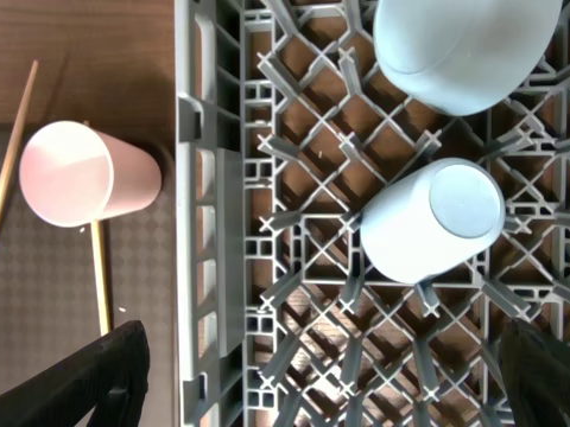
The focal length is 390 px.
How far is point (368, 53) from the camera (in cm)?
31.9
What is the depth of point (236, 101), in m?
0.332
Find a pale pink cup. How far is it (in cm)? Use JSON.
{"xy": [89, 177], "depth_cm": 33.2}
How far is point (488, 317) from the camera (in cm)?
30.5
